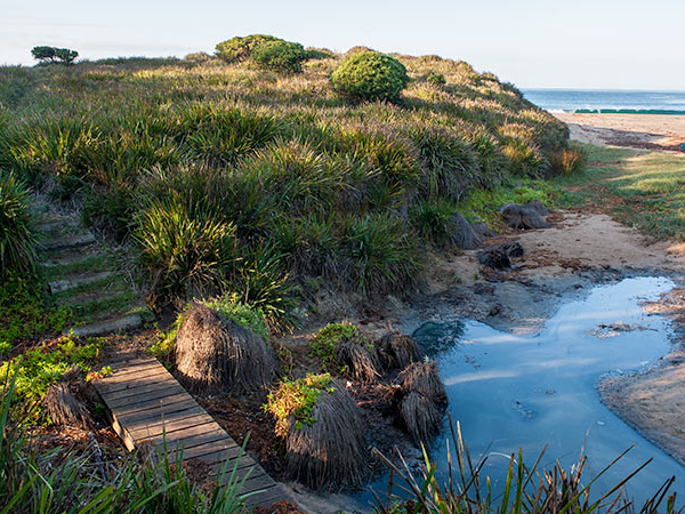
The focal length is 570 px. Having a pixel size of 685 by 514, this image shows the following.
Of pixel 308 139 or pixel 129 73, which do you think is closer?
pixel 308 139

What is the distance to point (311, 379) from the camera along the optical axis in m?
5.30

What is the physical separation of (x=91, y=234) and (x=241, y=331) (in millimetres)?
3311

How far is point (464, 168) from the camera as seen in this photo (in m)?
13.3

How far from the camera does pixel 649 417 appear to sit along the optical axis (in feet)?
19.3

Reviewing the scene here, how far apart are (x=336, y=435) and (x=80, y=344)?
10.4 feet

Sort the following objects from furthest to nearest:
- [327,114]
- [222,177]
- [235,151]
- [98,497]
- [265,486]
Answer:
[327,114], [235,151], [222,177], [265,486], [98,497]

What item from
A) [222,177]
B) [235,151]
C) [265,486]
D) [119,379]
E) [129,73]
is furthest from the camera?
[129,73]

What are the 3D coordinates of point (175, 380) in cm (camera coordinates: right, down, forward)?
(-165, 122, 556)

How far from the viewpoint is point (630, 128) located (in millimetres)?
43766

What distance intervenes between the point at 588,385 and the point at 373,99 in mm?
13246

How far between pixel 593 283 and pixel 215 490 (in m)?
8.92

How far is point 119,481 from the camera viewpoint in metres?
2.99

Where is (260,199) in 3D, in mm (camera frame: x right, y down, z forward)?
(-1204, -849, 8321)

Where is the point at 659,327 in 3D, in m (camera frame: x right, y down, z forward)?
(4.47, 0.99, 8.05)

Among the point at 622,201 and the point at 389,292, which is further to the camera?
the point at 622,201

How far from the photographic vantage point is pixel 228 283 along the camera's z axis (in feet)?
23.4

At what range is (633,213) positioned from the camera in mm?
14443

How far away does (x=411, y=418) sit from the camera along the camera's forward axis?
5.54 m

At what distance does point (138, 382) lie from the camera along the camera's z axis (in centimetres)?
545

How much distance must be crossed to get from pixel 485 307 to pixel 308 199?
10.8ft

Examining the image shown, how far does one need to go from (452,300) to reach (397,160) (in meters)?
3.39
